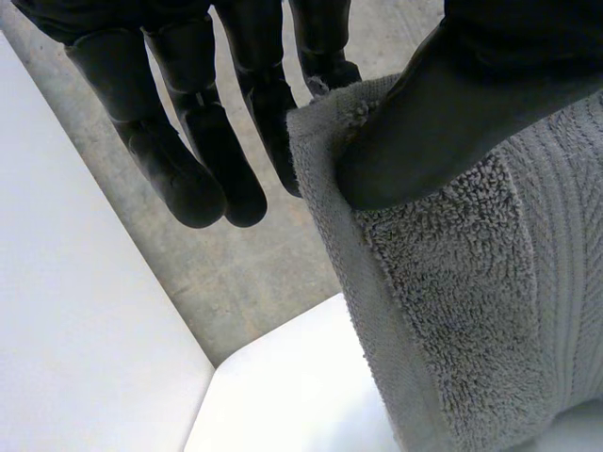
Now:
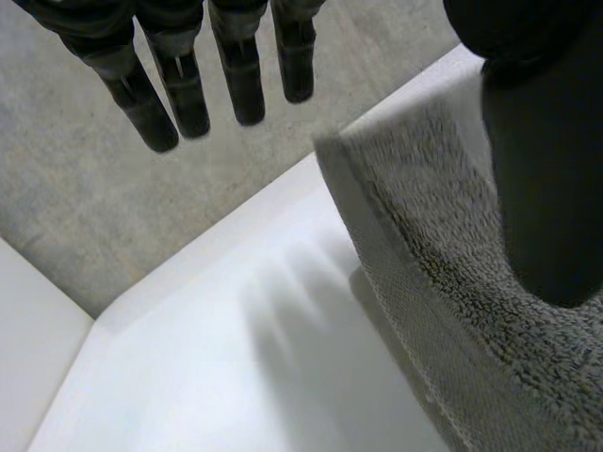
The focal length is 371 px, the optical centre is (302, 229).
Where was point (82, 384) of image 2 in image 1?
[216, 426]
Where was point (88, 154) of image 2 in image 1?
[236, 227]
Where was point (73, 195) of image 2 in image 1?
[218, 258]
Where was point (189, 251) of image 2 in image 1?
[305, 320]
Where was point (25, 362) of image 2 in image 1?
[171, 395]
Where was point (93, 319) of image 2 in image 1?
[214, 368]
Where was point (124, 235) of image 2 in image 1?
[251, 297]
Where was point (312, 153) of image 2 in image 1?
hidden
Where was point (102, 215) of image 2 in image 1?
[237, 277]
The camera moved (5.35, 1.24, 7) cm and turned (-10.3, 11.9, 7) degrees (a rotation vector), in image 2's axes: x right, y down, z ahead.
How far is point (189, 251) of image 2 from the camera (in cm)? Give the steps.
Same point in image 1: (305, 320)
Lens distortion: small
With the camera's turn undone = (305, 320) rotated by (10.3, -11.9, -7) degrees = (235, 256)
Parallax in x = 235 − 189 = 46 px
Pixels from centre = 235 − 302 = -67 px
Depth = (focal length × move right − pixels from centre × move ahead) ÷ parallax = (371 × 5.35 − (-67) × 7) ÷ 46 = (1984.85 − (-469)) ÷ 46 = 2453.85 ÷ 46 = 53.3 cm
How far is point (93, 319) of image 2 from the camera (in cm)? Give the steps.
Same point in image 1: (214, 368)
Lens distortion: small
With the camera's turn undone = (214, 368) rotated by (10.3, -11.9, -7) degrees = (149, 317)
Parallax in x = 149 − 93 = 56 px
Pixels from centre = 149 − 302 = -153 px
Depth = (focal length × move right − pixels from centre × move ahead) ÷ parallax = (371 × 5.35 − (-153) × 7) ÷ 56 = (1984.85 − (-1071)) ÷ 56 = 3055.85 ÷ 56 = 54.6 cm
